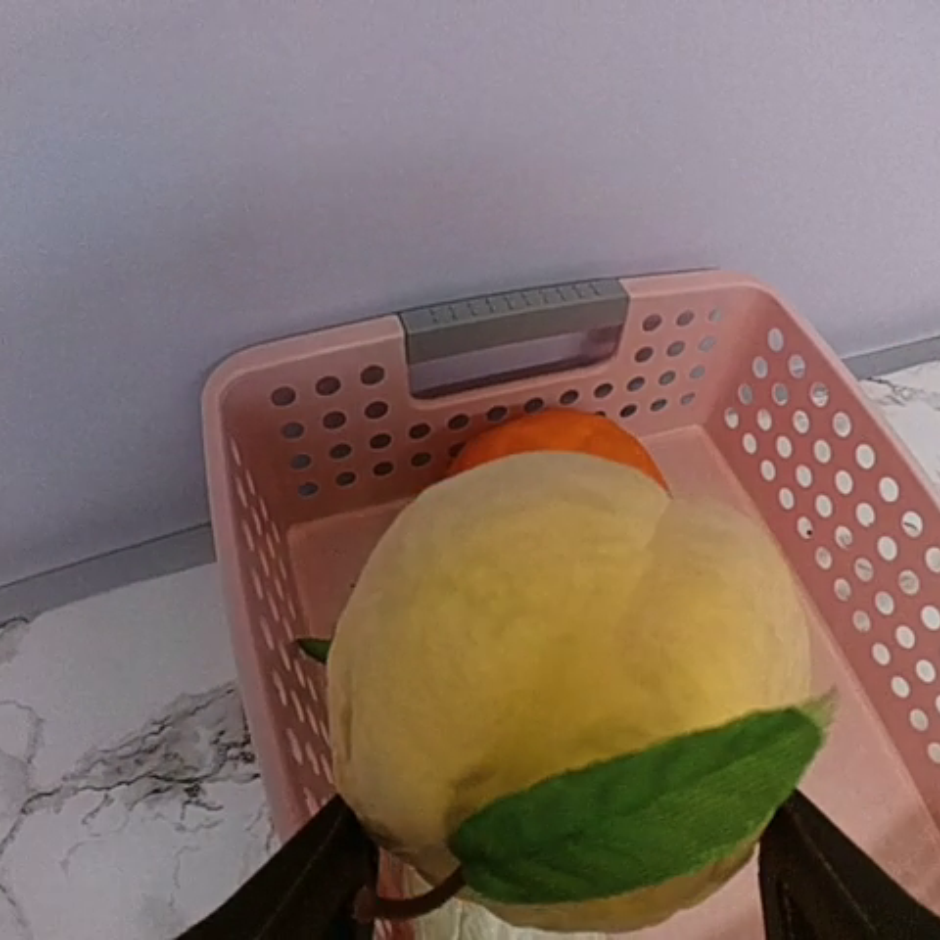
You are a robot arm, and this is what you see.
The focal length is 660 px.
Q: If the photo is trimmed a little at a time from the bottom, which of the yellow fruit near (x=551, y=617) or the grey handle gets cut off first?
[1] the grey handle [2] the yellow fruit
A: 2
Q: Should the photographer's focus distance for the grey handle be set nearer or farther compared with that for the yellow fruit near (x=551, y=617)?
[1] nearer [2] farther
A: 2
